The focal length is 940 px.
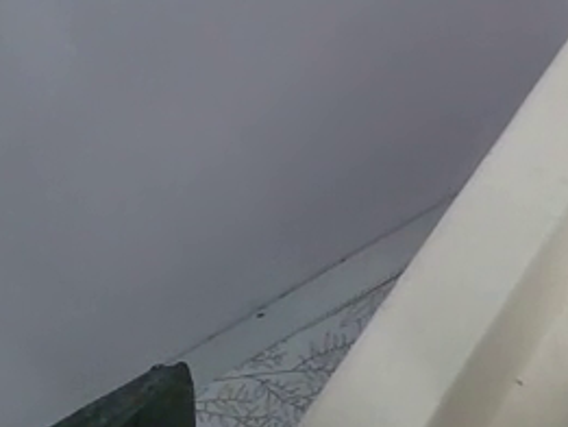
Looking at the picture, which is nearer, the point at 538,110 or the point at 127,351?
the point at 538,110

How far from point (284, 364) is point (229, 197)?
0.092 m

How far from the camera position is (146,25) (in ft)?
0.953

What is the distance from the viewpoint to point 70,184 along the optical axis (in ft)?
1.075

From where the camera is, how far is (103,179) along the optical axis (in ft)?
1.096

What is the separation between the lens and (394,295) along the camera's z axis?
12.8cm

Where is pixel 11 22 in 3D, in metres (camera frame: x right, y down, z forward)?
(-0.070, -0.050, 0.268)

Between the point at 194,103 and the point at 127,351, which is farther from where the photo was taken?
the point at 127,351

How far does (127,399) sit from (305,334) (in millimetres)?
307

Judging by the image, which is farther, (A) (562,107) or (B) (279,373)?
(B) (279,373)

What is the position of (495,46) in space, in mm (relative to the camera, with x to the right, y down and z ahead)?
(88, -69, 385)

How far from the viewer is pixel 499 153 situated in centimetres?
13.5

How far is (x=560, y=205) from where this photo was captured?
0.129 m

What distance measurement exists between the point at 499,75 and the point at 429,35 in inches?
2.34

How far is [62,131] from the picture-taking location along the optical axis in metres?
0.307

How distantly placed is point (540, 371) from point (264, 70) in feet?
0.653

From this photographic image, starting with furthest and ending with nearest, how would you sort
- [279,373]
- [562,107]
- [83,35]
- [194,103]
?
[279,373] → [194,103] → [83,35] → [562,107]

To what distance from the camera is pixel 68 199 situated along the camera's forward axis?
33.4 cm

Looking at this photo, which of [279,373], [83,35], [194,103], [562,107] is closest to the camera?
[562,107]

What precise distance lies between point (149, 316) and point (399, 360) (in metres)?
0.301

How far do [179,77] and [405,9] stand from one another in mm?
87

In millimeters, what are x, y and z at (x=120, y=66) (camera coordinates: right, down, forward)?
(-47, -44, 299)

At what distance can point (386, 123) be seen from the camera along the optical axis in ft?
1.275
